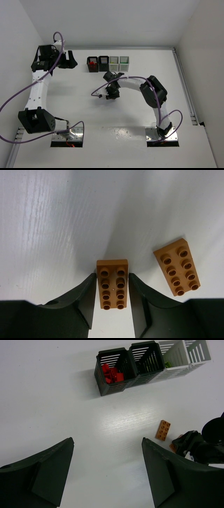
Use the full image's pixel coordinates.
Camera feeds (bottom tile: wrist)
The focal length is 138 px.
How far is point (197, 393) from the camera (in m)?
0.502
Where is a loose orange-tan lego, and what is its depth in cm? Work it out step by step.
Position in the image: (163, 430)
Opposite edges: (159, 440), (166, 421)
Size in pixels = sqrt((166 - 159)^2 + (440 - 421)^2) = 20 px
Actual size: about 6.5 cm
Depth = focal length * actual size / size in pixels = 138 * 6.5 / 20 = 44.9 cm
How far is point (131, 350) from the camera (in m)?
0.339
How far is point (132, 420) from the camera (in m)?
0.436
